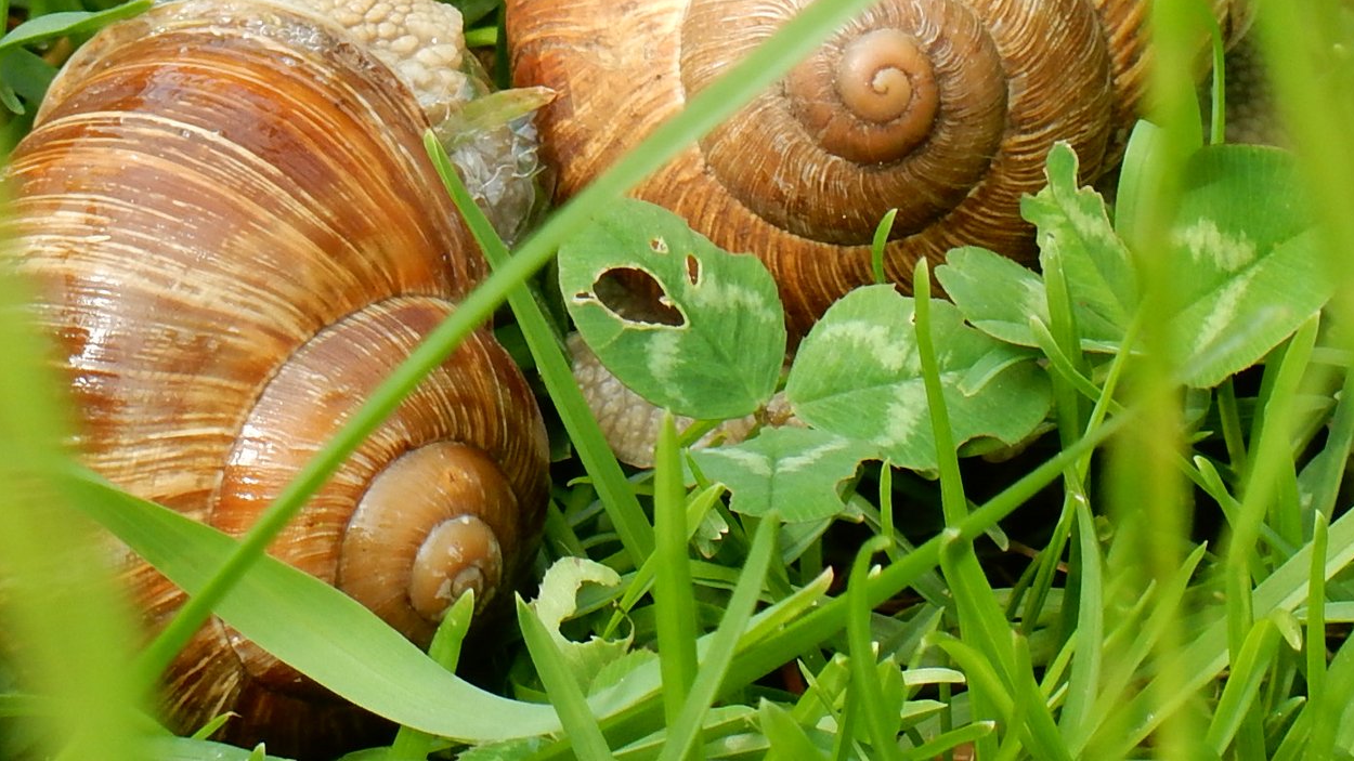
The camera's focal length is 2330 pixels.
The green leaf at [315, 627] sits 11.8 centimetres from the camera.
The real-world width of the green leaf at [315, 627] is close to 0.4 centimetres.
